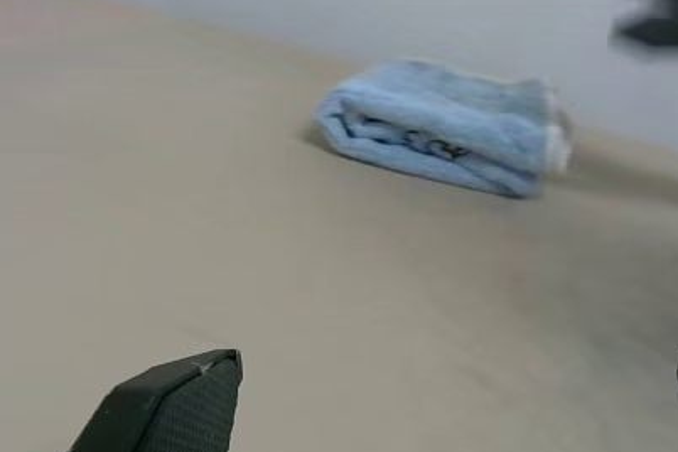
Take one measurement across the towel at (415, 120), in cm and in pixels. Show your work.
True span ≈ 15.7 cm
Edge pixels: (320, 105), (570, 146)
Span in pixels = √((570 − 320)² + (146 − 105)²) = 253 px
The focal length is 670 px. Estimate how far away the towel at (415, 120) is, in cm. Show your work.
Distance = focal length × true span ÷ span in pixels = 670 × 15.7 ÷ 253 = 41.6 cm
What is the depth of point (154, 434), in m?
0.071
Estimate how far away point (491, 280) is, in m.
0.300
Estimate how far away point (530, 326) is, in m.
0.271
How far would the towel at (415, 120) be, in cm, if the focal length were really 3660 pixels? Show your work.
Distance = focal length × true span ÷ span in pixels = 3660 × 15.7 ÷ 253 = 227.1 cm
